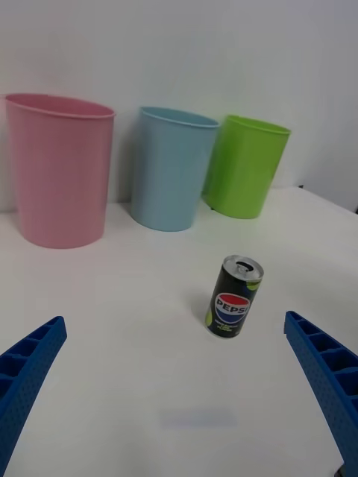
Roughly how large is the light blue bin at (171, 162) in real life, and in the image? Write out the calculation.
True size ≈ 26.5 cm
Edge pixels: (160, 229), (180, 111)
Size in pixels = √((180 - 160)² + (229 - 111)²) = 120 px
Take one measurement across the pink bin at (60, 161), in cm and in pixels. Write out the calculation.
True size ≈ 26.7 cm
Edge pixels: (47, 247), (60, 97)
Size in pixels = √((60 - 47)² + (247 - 97)²) = 151 px
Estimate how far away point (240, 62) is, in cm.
68.5
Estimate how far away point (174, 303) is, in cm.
44.3
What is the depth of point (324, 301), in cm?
50.9
